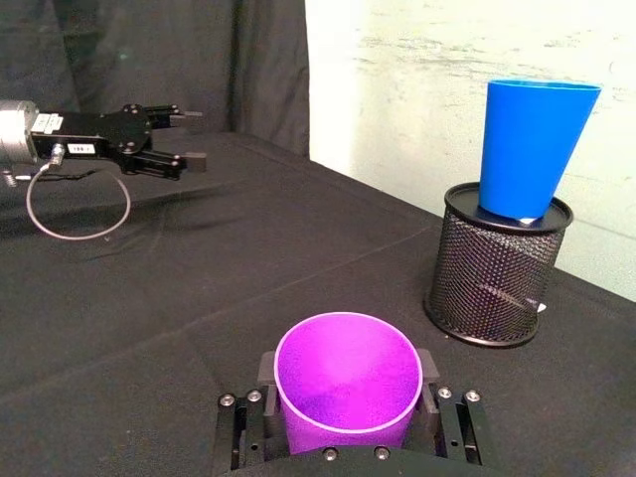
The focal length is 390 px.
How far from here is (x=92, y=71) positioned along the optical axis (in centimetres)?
71.1

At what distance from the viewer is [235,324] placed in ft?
1.000

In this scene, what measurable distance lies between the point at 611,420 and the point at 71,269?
438 millimetres

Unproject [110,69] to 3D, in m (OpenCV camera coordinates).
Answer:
(-0.386, -0.319, 0.726)

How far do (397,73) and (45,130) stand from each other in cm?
70.7

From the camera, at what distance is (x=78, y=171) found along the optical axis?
62.3cm

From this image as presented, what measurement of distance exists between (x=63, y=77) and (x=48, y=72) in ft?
0.073

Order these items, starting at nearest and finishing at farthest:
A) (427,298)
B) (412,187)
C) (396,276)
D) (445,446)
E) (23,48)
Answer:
(445,446), (427,298), (396,276), (23,48), (412,187)

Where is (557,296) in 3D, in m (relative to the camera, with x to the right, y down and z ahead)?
(0.214, 0.051, 0.345)

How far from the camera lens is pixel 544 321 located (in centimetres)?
31.4

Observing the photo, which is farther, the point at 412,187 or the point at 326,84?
the point at 326,84

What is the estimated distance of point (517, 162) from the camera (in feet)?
0.786

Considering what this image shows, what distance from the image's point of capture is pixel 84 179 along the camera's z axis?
58.3 centimetres

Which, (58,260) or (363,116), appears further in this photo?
(363,116)

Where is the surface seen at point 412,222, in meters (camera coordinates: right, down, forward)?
(0.117, -0.021, 0.478)

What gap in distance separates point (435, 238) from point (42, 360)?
376mm

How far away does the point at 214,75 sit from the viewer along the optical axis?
2.714 ft

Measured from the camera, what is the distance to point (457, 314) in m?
0.291

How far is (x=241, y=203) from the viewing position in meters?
0.522

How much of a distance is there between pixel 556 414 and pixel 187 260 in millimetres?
325

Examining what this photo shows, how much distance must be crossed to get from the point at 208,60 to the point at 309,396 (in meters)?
0.808

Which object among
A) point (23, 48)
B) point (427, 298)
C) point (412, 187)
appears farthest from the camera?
point (412, 187)

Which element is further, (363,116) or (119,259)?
(363,116)
